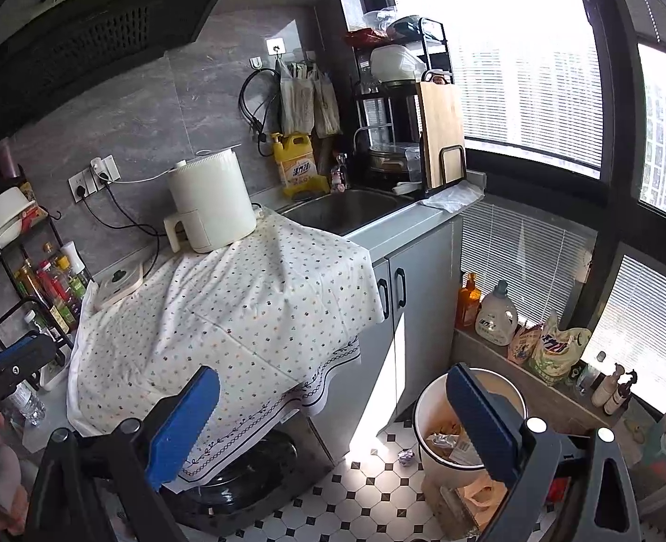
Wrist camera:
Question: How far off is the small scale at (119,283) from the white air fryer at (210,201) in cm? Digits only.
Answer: 37.8

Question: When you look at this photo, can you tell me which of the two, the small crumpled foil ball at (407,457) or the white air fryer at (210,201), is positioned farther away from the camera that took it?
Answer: small crumpled foil ball

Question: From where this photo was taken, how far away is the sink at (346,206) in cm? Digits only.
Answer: 99.2

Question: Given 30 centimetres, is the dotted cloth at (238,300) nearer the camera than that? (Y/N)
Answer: N

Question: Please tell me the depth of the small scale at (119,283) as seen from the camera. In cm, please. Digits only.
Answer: 67.7

